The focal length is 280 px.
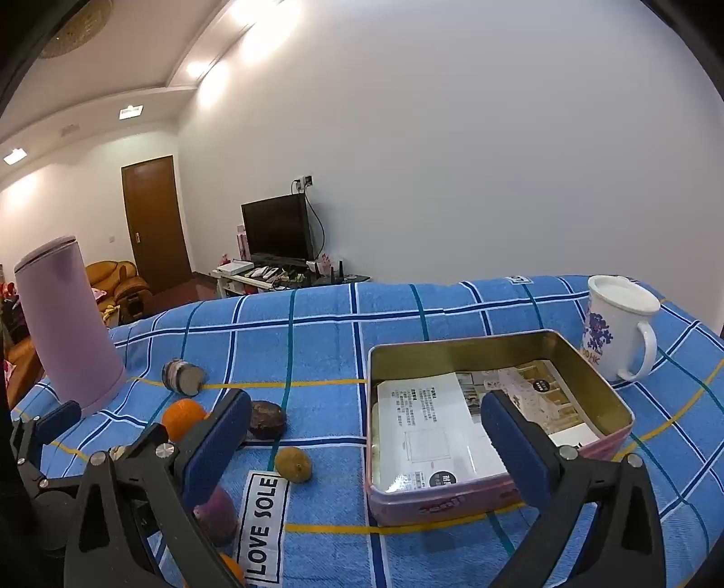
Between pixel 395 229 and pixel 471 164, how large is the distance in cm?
53.9

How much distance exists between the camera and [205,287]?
3356mm

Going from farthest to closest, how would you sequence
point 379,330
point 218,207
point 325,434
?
point 218,207
point 379,330
point 325,434

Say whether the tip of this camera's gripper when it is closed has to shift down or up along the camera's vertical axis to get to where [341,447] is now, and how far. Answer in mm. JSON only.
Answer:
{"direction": "down", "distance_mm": 74}

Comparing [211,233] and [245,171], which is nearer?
[245,171]

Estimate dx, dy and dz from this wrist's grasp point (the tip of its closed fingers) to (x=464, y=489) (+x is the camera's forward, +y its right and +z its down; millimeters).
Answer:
(-7, 53, 60)

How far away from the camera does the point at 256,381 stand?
0.943 feet

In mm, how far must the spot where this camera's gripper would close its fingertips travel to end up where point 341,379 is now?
164

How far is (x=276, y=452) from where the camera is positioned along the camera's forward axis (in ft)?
0.667

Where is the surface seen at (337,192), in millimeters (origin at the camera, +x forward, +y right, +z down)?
(1575, -166, -727)

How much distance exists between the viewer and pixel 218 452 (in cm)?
7.3

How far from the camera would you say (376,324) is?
1.058 ft

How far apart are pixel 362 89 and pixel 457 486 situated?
1701 mm

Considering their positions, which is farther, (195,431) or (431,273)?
(431,273)

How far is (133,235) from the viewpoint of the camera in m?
2.909

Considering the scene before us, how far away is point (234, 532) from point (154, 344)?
0.312m

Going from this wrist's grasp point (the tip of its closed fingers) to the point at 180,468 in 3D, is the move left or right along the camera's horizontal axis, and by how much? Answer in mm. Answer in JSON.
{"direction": "left", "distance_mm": 52}

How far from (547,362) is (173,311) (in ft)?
1.674

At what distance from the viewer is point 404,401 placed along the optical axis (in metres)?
0.247

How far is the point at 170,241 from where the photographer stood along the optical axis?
3421 mm

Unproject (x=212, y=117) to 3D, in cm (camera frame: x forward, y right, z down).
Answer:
(215.2, -167.4, -213.8)

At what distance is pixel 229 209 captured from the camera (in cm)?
247.6

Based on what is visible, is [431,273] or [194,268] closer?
[431,273]

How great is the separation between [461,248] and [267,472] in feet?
4.178

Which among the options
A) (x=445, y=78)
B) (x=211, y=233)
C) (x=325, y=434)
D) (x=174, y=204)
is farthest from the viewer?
(x=174, y=204)

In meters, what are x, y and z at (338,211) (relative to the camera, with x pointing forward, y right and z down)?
(1.630, -0.163, -0.617)

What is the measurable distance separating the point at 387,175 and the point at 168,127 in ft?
13.603
